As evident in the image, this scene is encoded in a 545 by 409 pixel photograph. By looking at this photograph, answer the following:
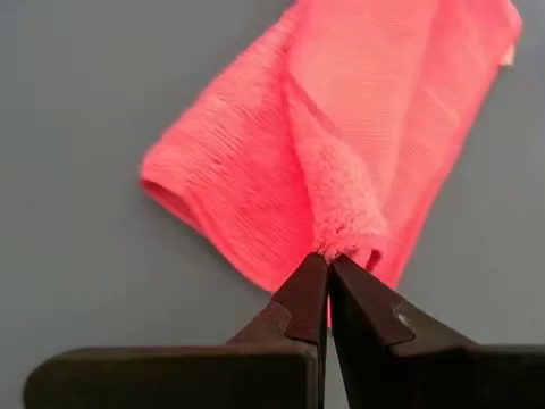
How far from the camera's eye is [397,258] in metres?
0.192

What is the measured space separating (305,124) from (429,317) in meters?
0.105

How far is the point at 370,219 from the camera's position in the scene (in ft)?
0.413

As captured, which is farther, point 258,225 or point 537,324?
point 537,324

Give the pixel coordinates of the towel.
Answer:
[345, 236]

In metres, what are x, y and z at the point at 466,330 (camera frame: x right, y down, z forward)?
(0.114, 0.074, 0.207)

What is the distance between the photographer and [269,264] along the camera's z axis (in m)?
0.158

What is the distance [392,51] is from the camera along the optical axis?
18.6cm

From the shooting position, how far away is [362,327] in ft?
0.227

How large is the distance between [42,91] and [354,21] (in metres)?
0.146

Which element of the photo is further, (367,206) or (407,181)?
(407,181)

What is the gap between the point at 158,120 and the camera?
174mm

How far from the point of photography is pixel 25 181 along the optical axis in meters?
0.148

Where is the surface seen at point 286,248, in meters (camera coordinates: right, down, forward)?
(0.006, 0.019, 0.158)

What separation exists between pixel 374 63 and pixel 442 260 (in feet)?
0.395

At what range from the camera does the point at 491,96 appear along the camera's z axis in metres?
0.269

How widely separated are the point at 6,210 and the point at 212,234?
0.077m

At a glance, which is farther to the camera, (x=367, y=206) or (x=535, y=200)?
(x=535, y=200)
